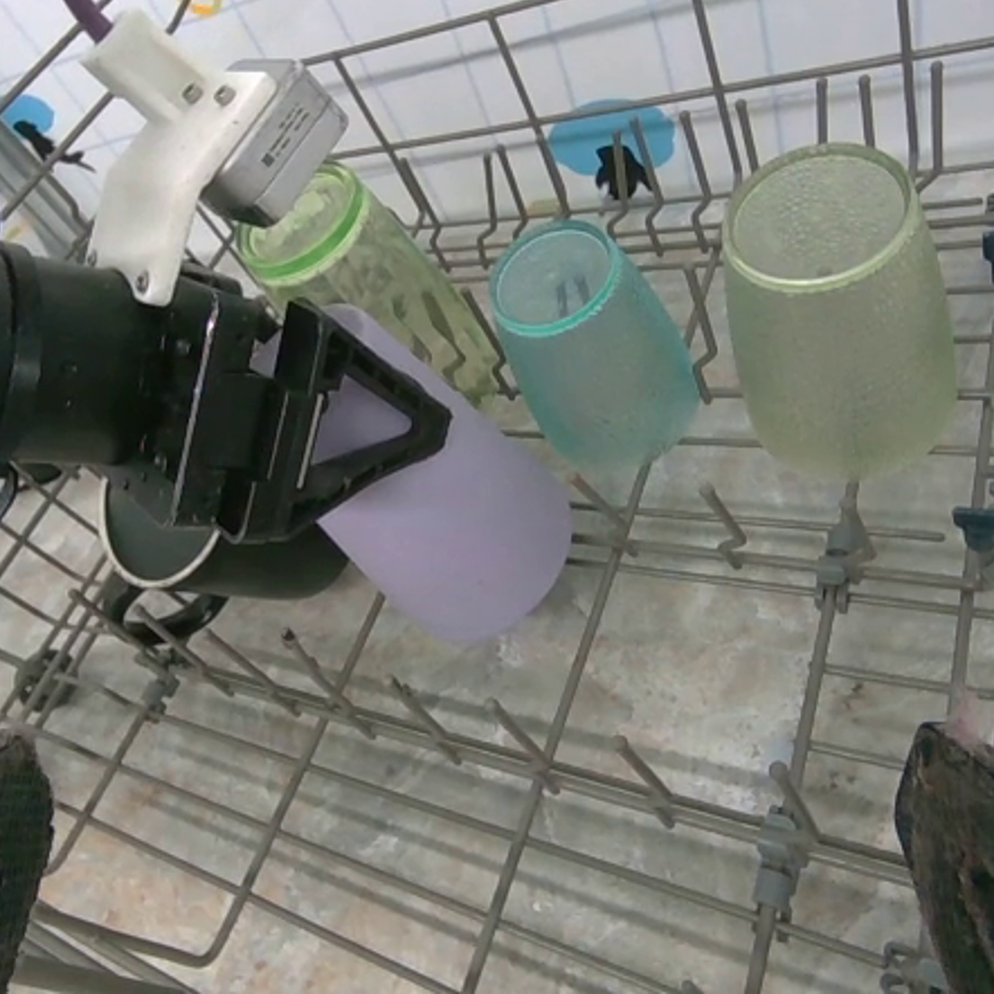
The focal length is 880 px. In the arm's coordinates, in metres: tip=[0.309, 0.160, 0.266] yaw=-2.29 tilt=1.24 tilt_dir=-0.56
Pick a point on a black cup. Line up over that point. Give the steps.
Black cup: at (187, 565)
Going straight down, the gripper lands: below the picture
Offset right in the picture: about -0.192 m
Offset up in the picture: about 0.177 m
Picture right, in the arm's axes = (cos(yaw), sin(yaw)) = (cos(-2.29), sin(-2.29)) = (-0.659, -0.752)
Picture up, in the arm's axes = (-sin(yaw), cos(yaw)) = (0.752, -0.659)
Move = offset right * picture right + offset up * picture up = -0.192 * (-0.659, -0.752) + 0.177 * (0.752, -0.659) = (0.260, 0.028) m
Target = tip + move = (0.309, 0.160) + (0.260, 0.028) = (0.569, 0.188) m
Distance to move = sqrt(0.260^2 + 0.028^2) = 0.262 m
Lined up to begin with (within 0.02 m)? 0.262 >= 0.02, so no
